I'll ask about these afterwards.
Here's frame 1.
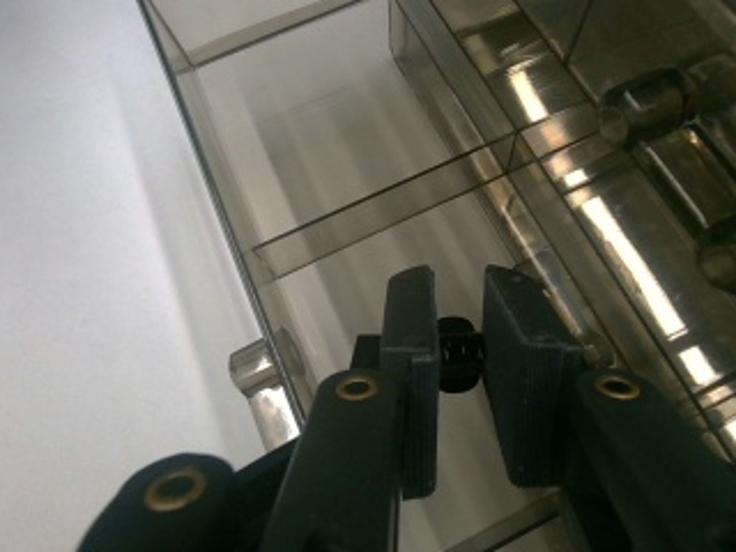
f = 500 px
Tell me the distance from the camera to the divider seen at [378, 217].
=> About 0.167 m
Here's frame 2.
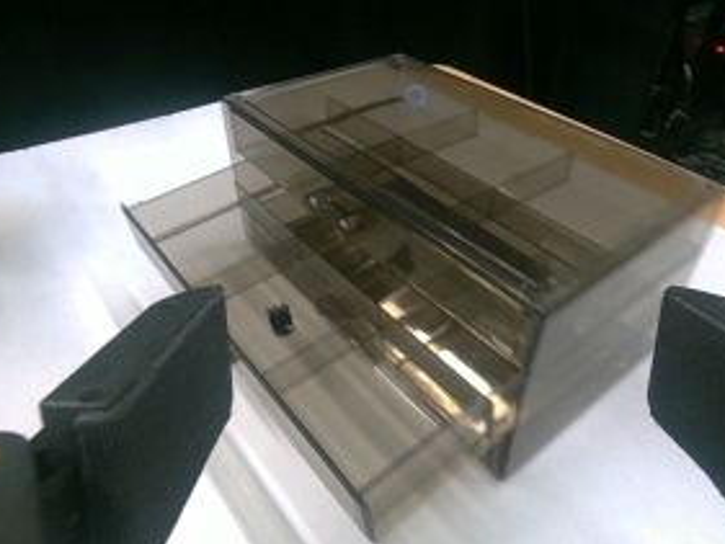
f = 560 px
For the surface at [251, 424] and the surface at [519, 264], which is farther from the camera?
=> The surface at [251, 424]
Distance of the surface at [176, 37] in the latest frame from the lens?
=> About 0.716 m
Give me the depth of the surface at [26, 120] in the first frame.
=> About 0.187 m
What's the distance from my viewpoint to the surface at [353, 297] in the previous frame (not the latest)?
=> About 0.158 m
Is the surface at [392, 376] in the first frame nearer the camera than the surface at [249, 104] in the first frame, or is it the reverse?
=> The surface at [392, 376] in the first frame
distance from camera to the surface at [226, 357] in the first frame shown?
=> About 0.153 m
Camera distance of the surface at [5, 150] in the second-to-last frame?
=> About 0.183 m
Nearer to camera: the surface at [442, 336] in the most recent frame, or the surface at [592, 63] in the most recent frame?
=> The surface at [442, 336] in the most recent frame
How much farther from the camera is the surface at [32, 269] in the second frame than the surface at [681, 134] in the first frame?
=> 0.301 m
